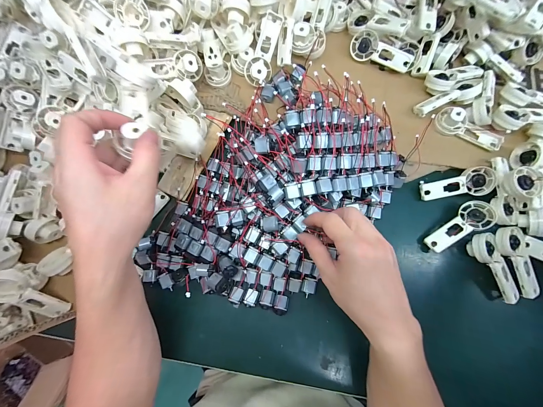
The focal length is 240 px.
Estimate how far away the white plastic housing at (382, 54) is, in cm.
36.4
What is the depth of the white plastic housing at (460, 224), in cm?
32.3
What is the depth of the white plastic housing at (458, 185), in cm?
33.3
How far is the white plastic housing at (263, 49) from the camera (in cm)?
33.8
